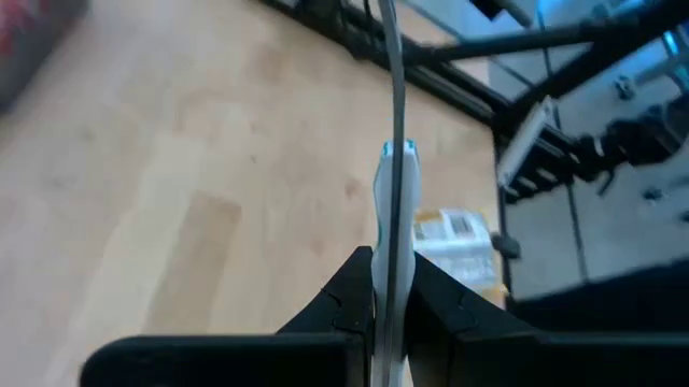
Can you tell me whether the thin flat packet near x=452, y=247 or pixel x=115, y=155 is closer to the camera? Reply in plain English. Comparing the thin flat packet near x=452, y=247 and pixel x=115, y=155, the smaller distance from the camera belongs to pixel x=115, y=155.
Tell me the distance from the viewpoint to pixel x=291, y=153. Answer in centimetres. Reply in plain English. The distance from the camera to pixel x=291, y=153 is 40.0 centimetres.
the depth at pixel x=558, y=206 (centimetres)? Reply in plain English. Pixel x=558, y=206 has a depth from the camera of 213.0 centimetres.
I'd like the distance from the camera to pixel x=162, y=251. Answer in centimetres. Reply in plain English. Along the camera's viewing axis, pixel x=162, y=251 is 30.1 centimetres out.
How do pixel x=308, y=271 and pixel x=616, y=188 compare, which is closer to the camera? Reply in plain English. Looking at pixel x=308, y=271 and pixel x=616, y=188, what sits nearer the lens is pixel x=308, y=271.
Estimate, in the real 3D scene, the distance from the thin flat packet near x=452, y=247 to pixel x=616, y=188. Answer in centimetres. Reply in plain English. Taking depth into account, the thin flat packet near x=452, y=247 and pixel x=616, y=188 are 289.5 centimetres apart.
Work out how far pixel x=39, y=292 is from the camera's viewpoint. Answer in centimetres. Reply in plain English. Pixel x=39, y=292 appears at a camera distance of 25.3 centimetres.
